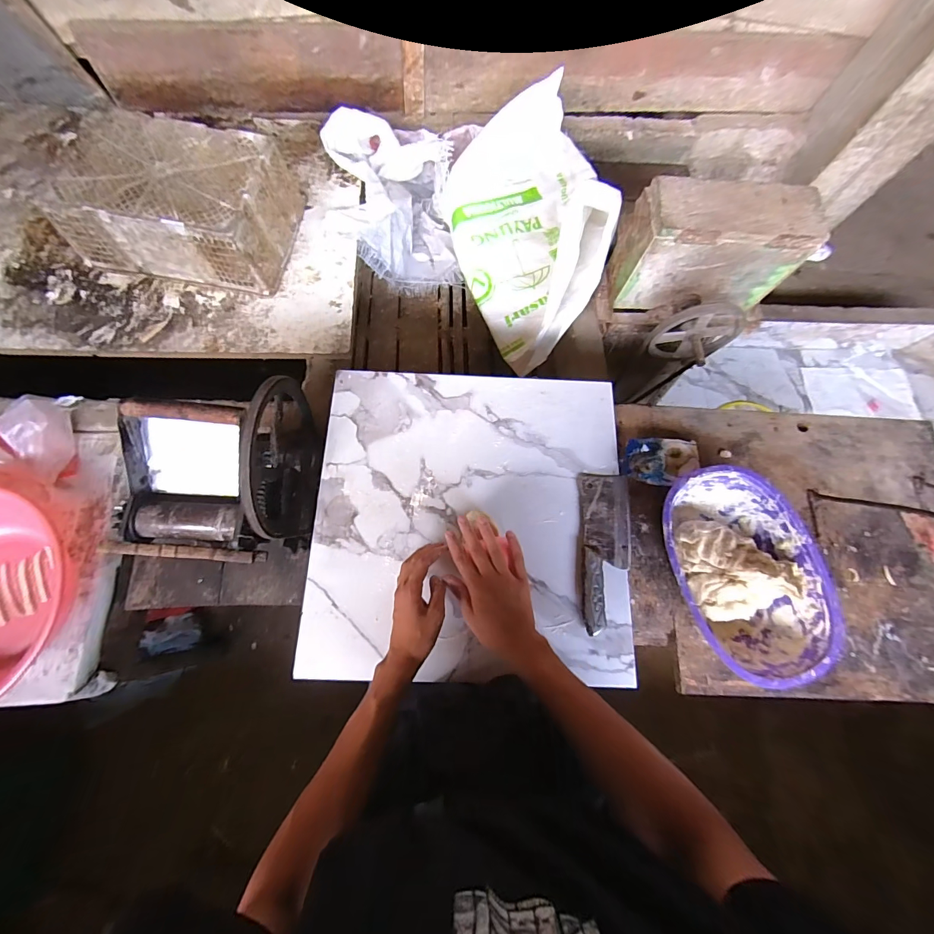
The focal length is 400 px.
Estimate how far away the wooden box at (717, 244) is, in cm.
88.4
